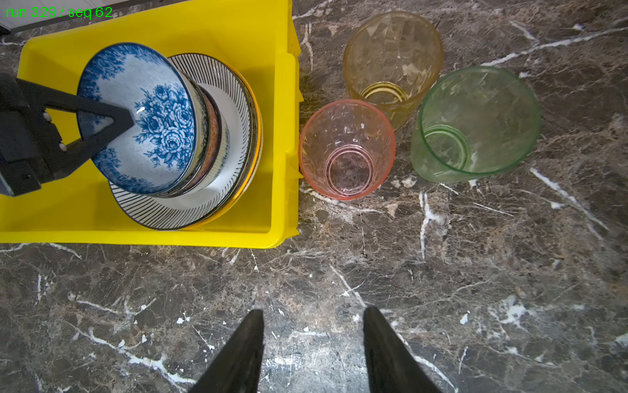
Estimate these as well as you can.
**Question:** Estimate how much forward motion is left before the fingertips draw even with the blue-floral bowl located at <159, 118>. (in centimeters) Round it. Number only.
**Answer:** 17

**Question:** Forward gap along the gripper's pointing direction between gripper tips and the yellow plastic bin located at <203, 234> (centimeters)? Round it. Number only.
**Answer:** 10

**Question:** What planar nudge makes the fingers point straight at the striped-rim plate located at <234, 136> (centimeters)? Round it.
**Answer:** left by 9, up by 2

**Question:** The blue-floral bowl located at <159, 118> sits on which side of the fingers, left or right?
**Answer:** left

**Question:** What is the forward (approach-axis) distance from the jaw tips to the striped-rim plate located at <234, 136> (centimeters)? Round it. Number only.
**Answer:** 21

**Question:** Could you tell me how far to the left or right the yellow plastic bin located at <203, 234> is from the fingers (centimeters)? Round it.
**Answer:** left by 10

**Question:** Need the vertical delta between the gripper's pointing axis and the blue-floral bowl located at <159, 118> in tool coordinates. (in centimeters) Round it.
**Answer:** up by 5

